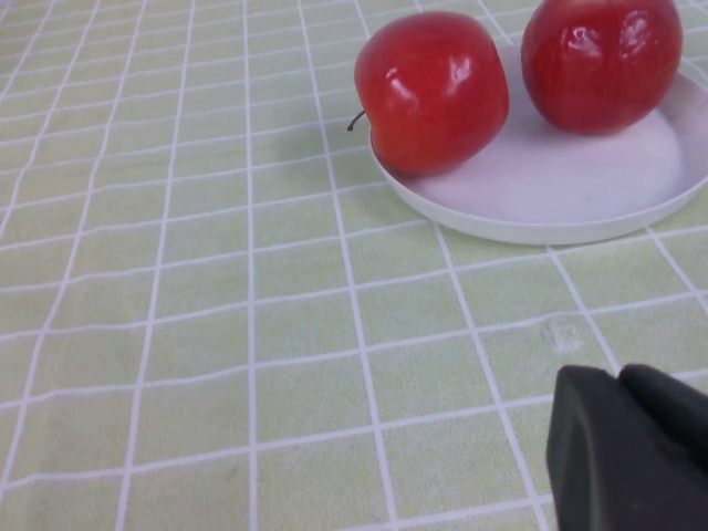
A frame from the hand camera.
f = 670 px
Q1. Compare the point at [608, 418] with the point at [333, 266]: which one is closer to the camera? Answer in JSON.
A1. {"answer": "point at [608, 418]"}

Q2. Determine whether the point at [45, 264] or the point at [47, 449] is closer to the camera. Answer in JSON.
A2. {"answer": "point at [47, 449]"}

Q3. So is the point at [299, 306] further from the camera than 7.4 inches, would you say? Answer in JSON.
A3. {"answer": true}

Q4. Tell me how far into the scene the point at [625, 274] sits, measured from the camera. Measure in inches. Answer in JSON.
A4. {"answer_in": 11.7}

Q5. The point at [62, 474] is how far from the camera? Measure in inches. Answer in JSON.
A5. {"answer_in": 10.3}

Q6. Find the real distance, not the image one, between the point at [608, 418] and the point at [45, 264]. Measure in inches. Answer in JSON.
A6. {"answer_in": 13.2}

